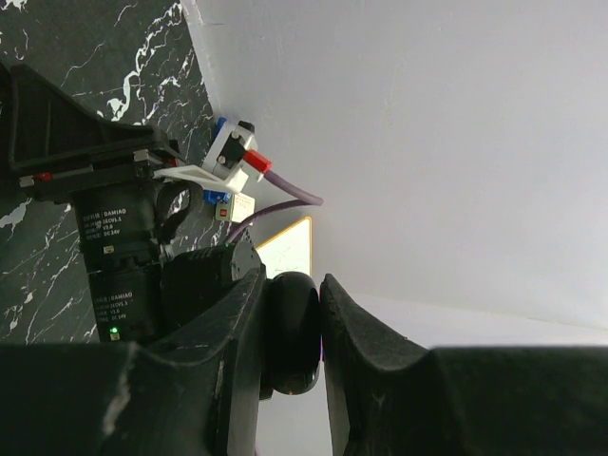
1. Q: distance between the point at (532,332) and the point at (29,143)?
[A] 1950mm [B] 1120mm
[B] 1120mm
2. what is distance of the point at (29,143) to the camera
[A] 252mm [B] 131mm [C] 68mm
[A] 252mm
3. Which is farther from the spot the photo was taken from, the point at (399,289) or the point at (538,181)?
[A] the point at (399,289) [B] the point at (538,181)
[A] the point at (399,289)
